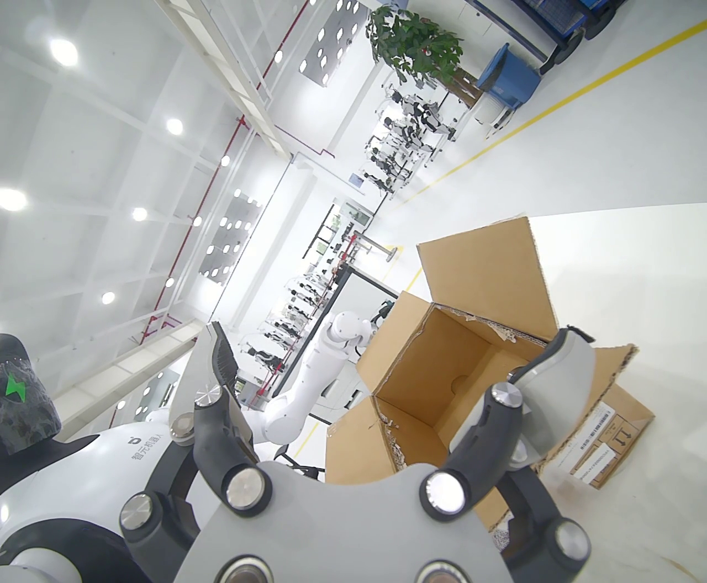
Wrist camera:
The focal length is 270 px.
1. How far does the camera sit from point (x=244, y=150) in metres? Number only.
4.49
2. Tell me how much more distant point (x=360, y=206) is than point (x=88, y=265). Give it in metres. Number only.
2.16
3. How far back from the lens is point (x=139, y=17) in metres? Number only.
2.13
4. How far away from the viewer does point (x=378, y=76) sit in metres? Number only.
4.67
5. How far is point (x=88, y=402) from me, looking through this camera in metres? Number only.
3.05
